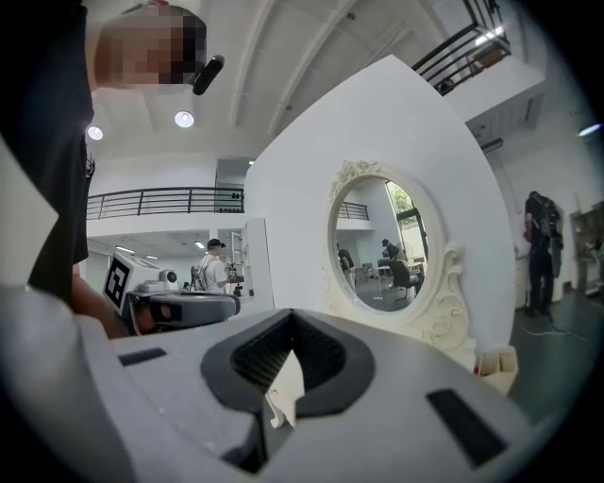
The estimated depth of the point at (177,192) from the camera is 3.22 m.
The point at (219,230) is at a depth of 3.39 m.
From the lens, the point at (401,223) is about 0.45 m away.
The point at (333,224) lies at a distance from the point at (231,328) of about 0.73 m.
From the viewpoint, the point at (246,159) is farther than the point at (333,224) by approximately 3.85 m.
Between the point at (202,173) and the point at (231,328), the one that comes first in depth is the point at (231,328).
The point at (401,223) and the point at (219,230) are 3.77 m apart.
